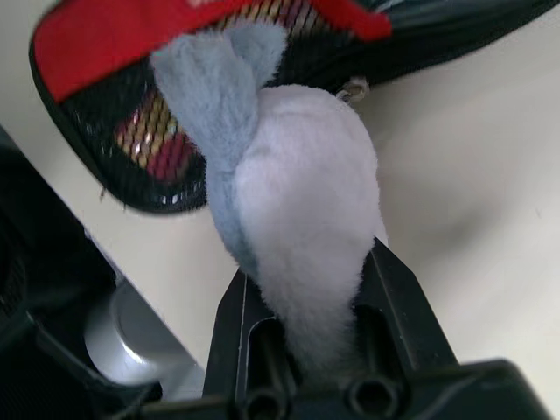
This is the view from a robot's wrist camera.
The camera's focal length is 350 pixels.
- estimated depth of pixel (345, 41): 5.0 in
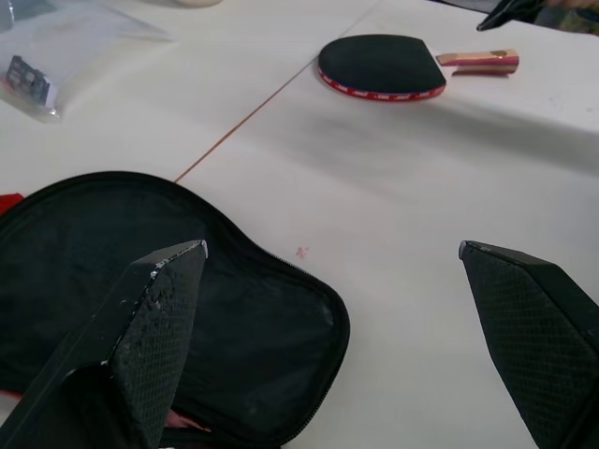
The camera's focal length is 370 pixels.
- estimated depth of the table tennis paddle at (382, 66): 17.9 in
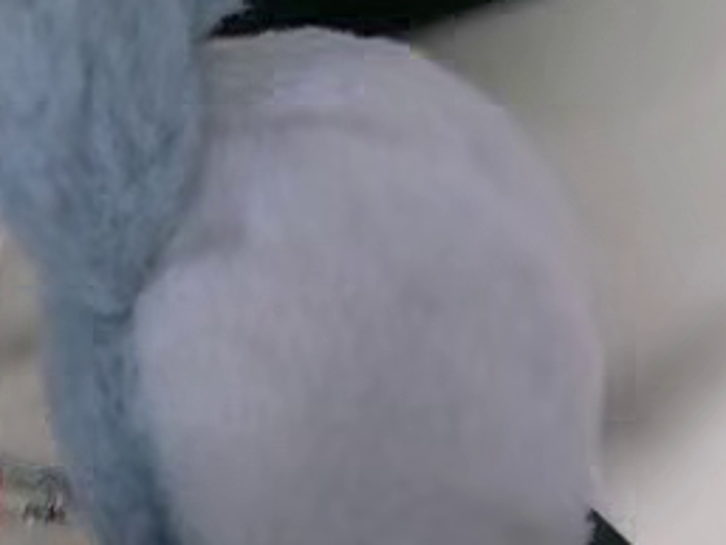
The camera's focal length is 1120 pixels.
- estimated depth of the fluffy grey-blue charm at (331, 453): 2.4 in
